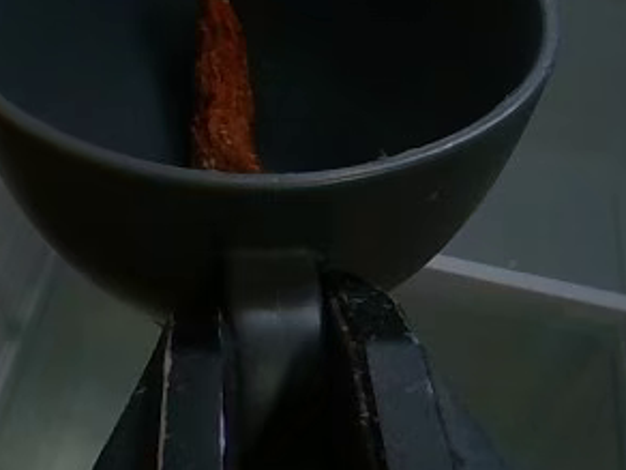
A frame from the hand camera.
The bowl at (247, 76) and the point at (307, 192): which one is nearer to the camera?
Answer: the point at (307, 192)
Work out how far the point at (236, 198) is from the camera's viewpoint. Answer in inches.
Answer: about 3.9 in
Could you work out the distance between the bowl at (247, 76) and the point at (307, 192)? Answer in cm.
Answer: about 7.3 cm
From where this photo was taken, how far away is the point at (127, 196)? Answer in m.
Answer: about 0.102 m
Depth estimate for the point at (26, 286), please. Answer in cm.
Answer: about 63.3 cm
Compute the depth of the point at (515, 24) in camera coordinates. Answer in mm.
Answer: about 137 mm
